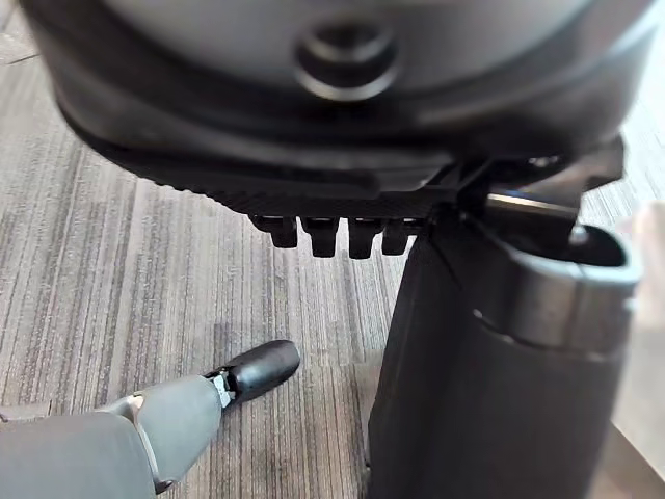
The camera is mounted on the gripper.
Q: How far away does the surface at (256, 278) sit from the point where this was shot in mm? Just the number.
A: 582
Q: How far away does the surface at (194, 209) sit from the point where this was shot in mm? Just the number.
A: 595
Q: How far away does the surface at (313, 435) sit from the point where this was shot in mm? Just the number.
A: 532
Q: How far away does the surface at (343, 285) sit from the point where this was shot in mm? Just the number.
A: 615
